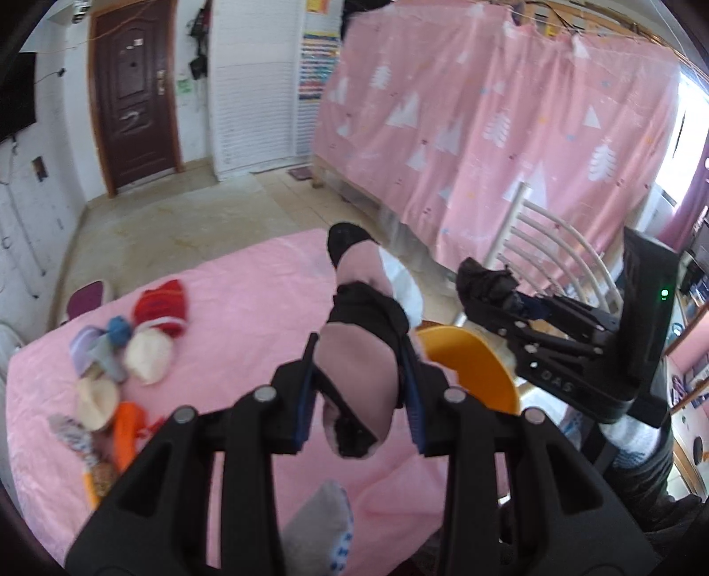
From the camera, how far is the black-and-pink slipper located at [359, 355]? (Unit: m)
approximately 0.091 meters
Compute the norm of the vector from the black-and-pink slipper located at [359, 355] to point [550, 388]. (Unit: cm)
approximately 11.4 centimeters
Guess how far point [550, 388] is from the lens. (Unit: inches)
approximately 4.5 inches
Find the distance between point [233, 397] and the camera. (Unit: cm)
approximately 20.8 centimeters
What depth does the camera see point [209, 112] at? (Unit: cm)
approximately 165.0 centimeters
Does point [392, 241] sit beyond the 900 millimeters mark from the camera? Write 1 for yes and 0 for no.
1
